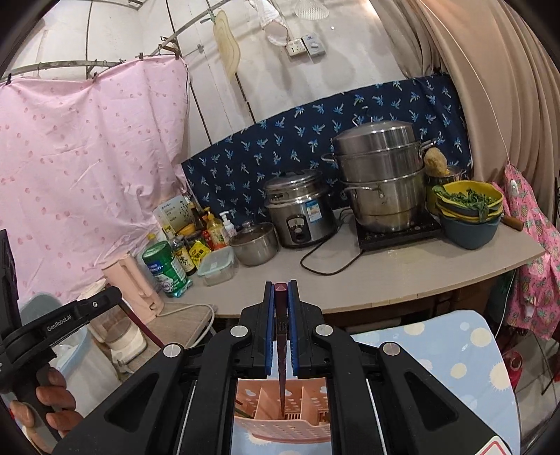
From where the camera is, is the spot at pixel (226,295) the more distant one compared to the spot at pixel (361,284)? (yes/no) yes
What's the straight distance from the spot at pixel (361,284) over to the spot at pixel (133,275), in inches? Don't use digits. twenty-six inches
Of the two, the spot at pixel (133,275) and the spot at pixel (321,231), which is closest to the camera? the spot at pixel (133,275)
